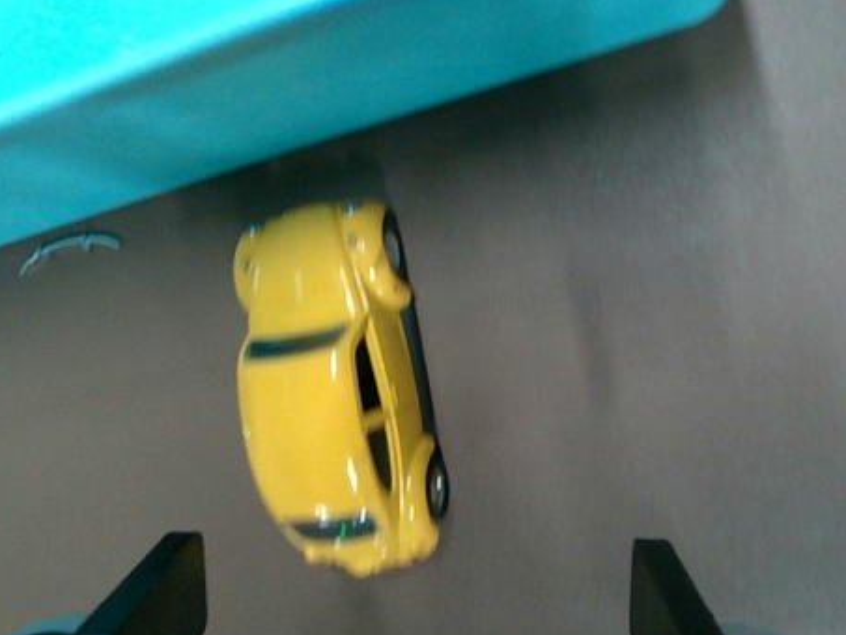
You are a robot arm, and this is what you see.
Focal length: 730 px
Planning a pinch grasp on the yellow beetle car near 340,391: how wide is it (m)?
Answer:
0.054 m
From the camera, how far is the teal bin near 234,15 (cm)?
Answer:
11.7 cm
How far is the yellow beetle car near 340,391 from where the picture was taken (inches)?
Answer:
7.5 in
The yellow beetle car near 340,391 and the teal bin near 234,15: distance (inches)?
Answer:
4.0 in
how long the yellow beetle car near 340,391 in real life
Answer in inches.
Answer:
4.2 in
